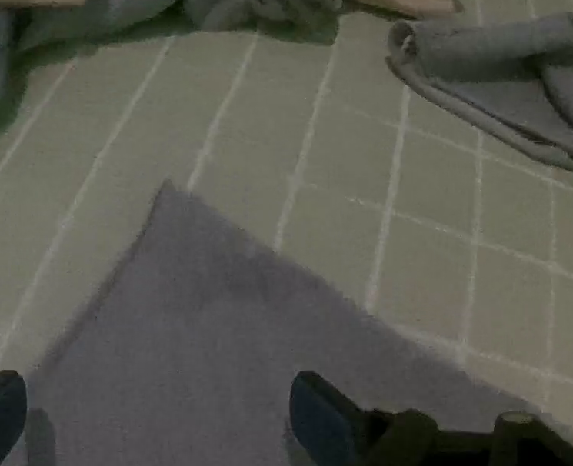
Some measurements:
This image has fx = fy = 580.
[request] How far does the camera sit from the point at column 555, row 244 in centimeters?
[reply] 21.5 cm
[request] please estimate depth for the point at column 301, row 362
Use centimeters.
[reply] 17.7 cm
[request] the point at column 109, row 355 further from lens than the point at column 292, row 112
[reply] no
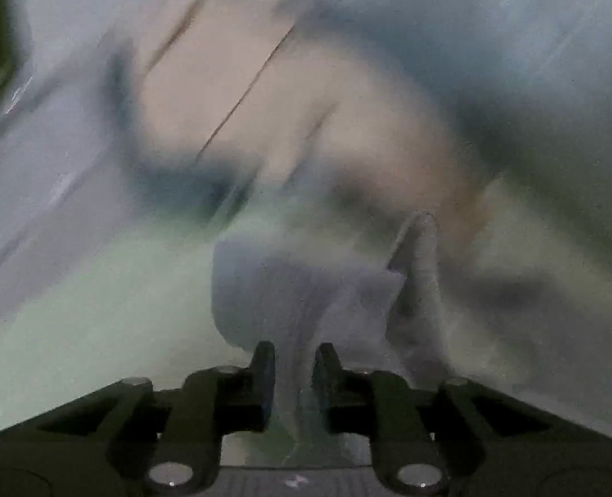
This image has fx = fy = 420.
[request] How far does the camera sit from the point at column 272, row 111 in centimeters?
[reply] 34.1 cm
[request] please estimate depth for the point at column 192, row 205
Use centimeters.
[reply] 33.8 cm
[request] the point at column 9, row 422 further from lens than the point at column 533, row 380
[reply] no
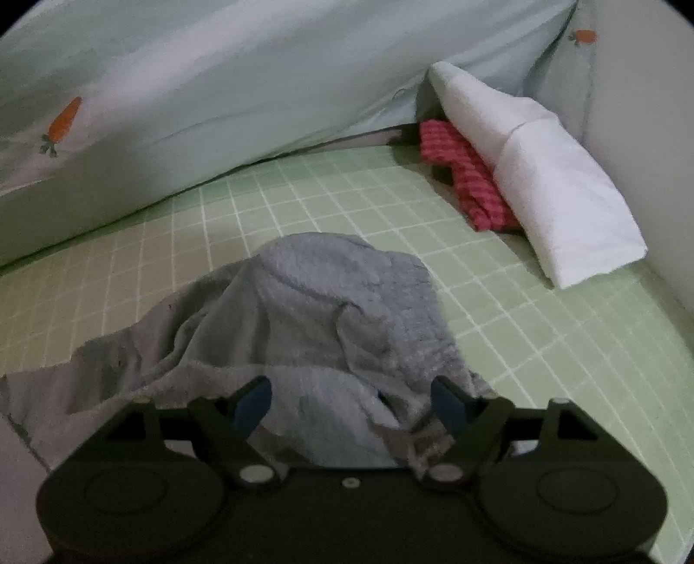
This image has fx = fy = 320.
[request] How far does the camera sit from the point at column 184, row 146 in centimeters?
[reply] 28.7 cm
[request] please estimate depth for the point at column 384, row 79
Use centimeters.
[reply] 34.2 cm
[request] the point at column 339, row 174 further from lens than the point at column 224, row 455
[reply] yes
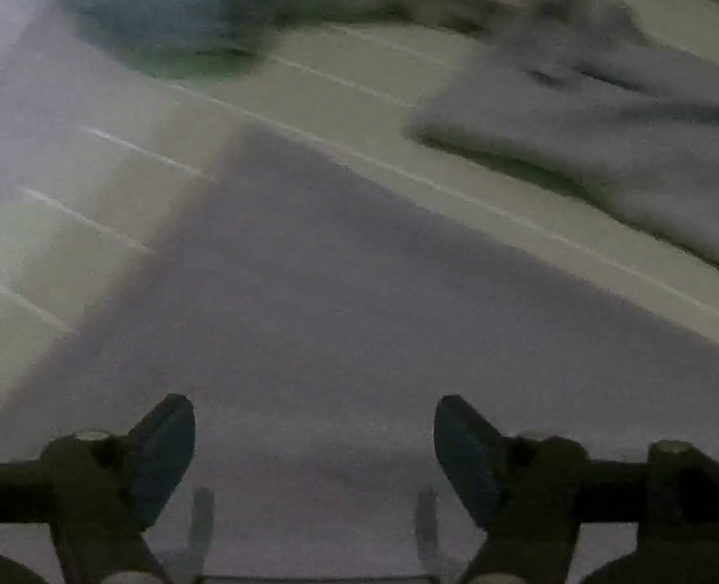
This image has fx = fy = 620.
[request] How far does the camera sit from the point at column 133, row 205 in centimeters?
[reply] 25.5 cm
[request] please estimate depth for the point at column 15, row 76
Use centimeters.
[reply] 29.9 cm
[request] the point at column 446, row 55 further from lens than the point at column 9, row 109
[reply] yes
